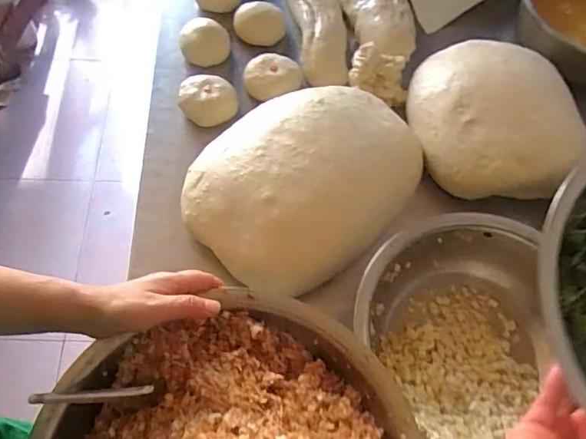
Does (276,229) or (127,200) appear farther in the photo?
(127,200)

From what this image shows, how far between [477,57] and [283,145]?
304mm

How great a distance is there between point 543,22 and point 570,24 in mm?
56

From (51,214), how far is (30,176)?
0.140 m

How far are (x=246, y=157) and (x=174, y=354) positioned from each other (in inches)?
9.41

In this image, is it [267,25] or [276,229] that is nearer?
[276,229]

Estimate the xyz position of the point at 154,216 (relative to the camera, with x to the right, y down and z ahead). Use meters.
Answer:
(-0.181, -0.005, 0.644)

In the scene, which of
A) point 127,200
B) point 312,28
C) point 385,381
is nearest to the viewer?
point 385,381

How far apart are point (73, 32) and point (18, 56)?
0.770ft

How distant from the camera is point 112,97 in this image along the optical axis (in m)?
1.824

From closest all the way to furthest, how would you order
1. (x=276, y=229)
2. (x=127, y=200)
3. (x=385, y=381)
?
1. (x=385, y=381)
2. (x=276, y=229)
3. (x=127, y=200)

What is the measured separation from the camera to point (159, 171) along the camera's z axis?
0.666 metres

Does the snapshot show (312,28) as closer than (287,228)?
No

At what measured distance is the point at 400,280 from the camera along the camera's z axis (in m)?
0.589

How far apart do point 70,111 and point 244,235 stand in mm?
1473

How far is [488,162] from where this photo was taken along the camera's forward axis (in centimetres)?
62.4

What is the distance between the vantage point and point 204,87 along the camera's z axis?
69.4 centimetres

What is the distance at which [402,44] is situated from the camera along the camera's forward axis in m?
0.747

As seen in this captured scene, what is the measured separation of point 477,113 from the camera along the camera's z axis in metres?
0.639

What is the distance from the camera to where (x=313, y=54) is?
768mm

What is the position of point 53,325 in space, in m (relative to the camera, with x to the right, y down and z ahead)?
(-0.216, 0.095, 0.438)

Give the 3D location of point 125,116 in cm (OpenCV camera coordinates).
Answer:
(-62.1, -38.3, 181.5)

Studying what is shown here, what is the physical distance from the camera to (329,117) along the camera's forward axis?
23.86 inches
